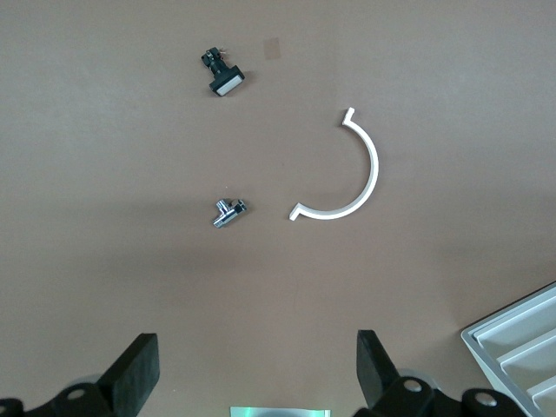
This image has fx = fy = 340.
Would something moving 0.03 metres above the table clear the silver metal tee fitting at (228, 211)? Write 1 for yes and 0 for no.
1
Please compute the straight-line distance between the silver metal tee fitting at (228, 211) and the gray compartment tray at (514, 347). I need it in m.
About 0.52 metres, straight-line.
